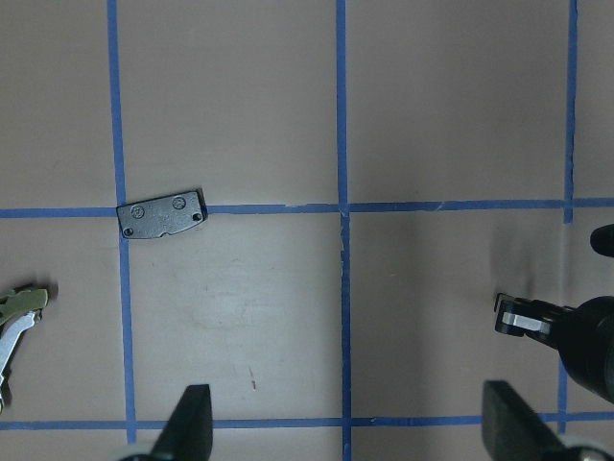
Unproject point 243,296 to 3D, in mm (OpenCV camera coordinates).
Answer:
(-73, 70, 488)

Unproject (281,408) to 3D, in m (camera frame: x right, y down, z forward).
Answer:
(-0.031, 0.197, 0.498)

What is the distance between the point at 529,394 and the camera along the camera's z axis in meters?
0.50

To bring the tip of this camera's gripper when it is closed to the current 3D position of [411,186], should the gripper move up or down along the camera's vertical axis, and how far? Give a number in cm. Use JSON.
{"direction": "up", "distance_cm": 10.6}

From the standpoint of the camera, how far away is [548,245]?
483mm

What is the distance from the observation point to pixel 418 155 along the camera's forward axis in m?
0.48

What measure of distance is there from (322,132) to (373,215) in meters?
0.10

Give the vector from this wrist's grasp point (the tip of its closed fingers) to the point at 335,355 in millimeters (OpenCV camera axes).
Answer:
(16, 79, 333)

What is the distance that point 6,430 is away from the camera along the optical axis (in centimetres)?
50.0

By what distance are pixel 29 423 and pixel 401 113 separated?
1.762ft

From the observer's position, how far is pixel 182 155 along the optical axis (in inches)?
18.77

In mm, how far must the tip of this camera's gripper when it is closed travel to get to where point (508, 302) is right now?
303

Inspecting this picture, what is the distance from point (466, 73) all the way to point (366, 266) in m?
0.23

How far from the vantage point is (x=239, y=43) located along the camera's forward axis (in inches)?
18.41

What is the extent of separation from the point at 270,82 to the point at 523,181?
29.1 cm

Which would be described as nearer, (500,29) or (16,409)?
(500,29)

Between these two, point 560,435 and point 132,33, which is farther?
point 560,435

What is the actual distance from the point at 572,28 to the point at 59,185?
57.1 centimetres

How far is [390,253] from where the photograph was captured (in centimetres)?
48.4

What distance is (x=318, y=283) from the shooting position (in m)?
0.49

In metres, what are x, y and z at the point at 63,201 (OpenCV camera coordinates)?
(-0.266, -0.034, 0.481)

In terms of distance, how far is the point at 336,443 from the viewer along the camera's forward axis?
1.641 ft

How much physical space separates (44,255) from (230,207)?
211 mm

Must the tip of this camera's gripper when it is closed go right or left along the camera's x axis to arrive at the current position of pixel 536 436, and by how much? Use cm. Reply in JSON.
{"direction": "right", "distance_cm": 4.5}
